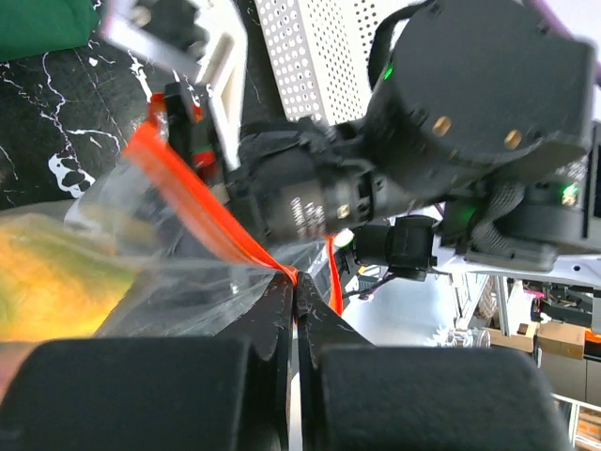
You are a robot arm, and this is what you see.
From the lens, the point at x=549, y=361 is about 3937 mm away.
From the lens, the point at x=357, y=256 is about 569 mm away.
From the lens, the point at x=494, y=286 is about 1289 mm away.
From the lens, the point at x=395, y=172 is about 155 mm away.
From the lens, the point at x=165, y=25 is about 121 mm away.
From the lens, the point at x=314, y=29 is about 491 mm away.
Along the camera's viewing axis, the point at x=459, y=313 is 998 mm out.
